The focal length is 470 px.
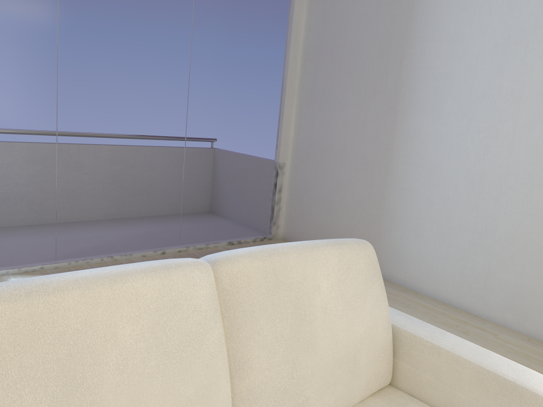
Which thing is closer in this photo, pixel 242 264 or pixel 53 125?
pixel 242 264

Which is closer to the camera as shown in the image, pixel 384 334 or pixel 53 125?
pixel 384 334

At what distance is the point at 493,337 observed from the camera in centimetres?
291

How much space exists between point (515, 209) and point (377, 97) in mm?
1368

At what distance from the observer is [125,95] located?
3447 millimetres

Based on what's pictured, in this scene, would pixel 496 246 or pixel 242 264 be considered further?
pixel 496 246

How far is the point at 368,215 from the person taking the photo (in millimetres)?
3889

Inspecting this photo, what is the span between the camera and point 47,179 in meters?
3.22

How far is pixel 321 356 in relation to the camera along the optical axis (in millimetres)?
1309

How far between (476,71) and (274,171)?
2031mm

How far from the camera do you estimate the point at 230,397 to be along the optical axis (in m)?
1.15

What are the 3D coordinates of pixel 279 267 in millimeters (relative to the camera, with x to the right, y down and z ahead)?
(22, 176, 1283)

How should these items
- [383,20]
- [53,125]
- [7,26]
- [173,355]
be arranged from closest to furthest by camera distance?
[173,355]
[7,26]
[53,125]
[383,20]

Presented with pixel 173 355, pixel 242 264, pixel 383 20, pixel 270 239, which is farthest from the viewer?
pixel 270 239

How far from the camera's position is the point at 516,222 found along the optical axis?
9.83ft

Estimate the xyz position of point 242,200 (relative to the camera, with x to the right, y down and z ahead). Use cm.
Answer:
(-27, -3, 435)

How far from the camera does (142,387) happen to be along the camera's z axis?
0.98 meters

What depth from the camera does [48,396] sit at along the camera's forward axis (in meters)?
0.87

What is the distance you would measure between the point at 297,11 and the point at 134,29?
158 centimetres

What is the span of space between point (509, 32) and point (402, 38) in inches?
31.6

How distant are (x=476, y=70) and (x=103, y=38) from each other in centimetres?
255

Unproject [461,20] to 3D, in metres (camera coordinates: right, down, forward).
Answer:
(1.29, -1.25, 3.21)

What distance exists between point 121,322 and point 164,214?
2.94 m
